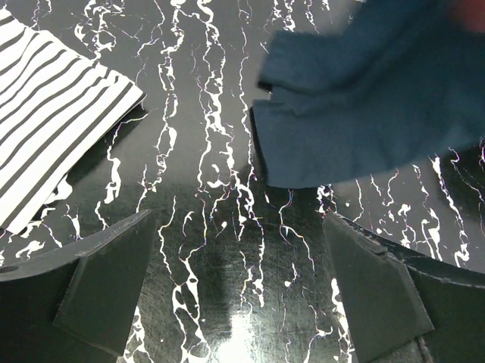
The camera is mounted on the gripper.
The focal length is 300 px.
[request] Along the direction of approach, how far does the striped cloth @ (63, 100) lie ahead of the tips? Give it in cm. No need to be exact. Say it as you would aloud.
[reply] Eighteen centimetres.
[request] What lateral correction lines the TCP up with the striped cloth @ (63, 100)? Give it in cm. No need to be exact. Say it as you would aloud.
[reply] Left by nineteen centimetres.
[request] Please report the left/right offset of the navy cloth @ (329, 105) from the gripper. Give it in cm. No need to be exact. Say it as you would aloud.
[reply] Right by twelve centimetres.
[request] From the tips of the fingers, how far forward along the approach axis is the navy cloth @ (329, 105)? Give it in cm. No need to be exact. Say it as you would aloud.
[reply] Twenty-seven centimetres.
